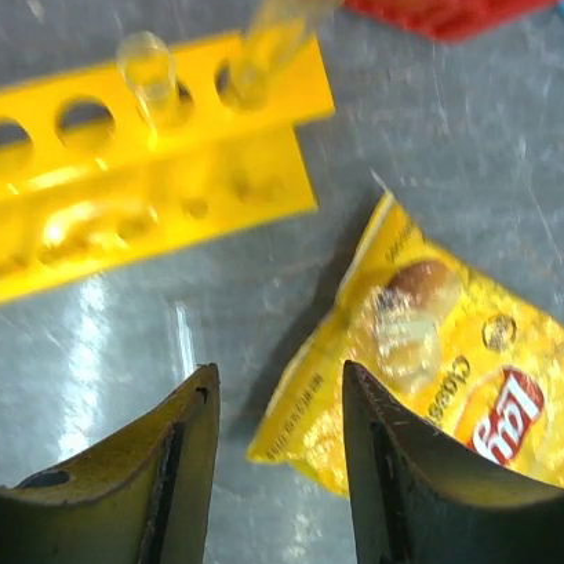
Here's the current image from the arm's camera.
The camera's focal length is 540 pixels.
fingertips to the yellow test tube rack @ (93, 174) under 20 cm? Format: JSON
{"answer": true}
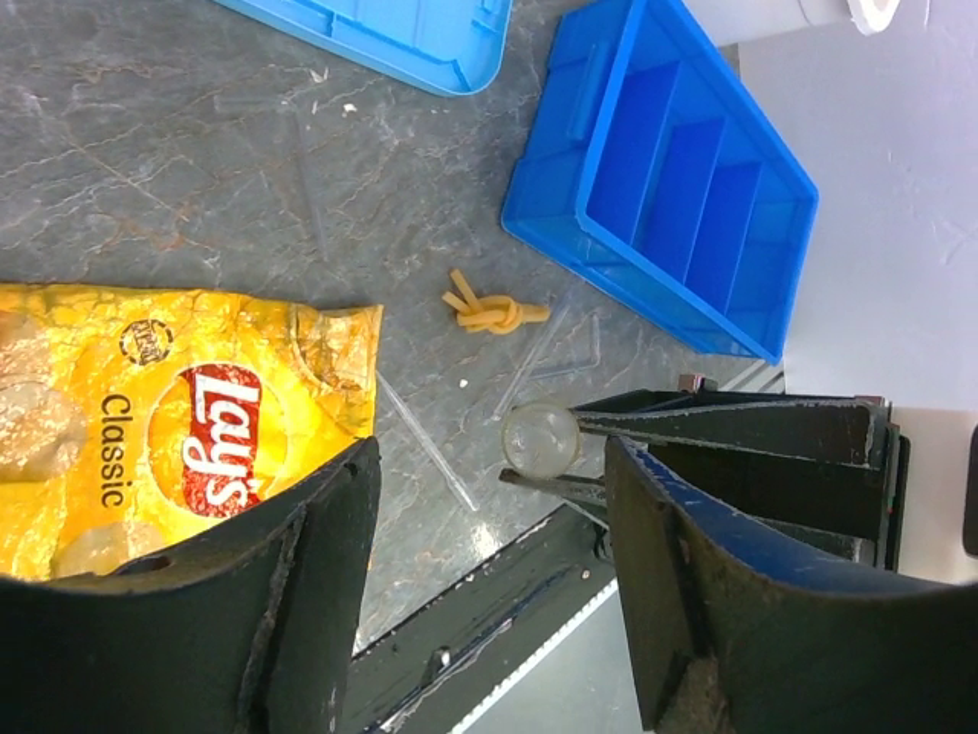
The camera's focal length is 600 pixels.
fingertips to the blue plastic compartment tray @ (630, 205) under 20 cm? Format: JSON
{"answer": false}
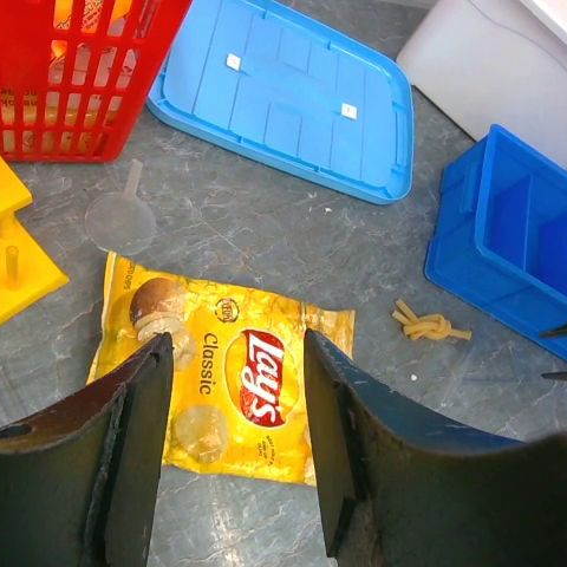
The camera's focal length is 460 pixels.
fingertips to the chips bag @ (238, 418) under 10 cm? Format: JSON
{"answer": false}
